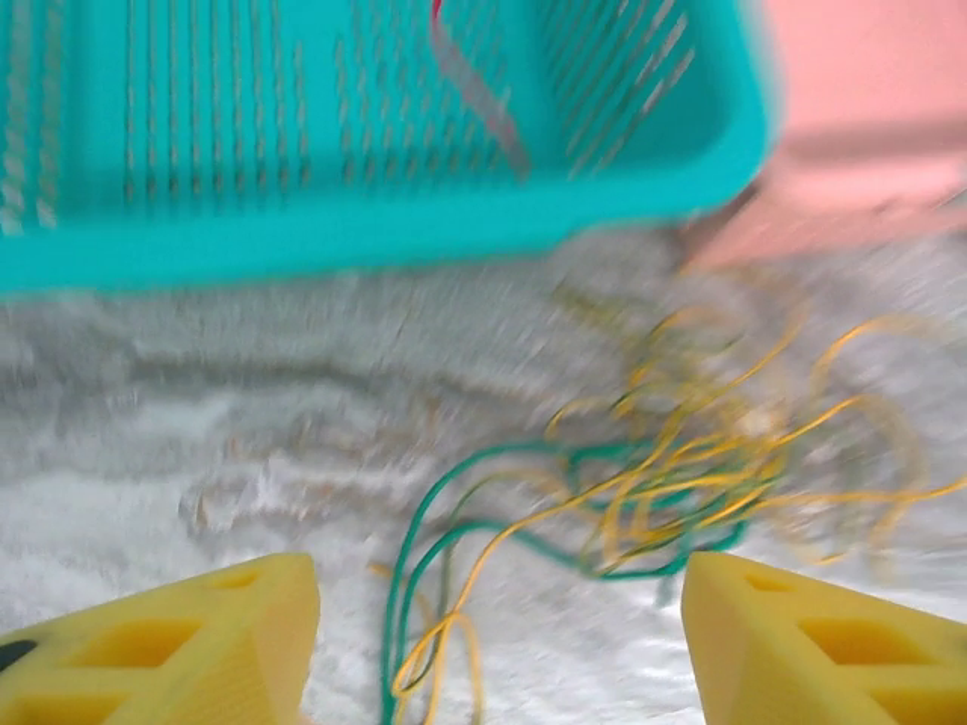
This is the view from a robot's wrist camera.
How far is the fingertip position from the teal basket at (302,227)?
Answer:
89 millimeters.
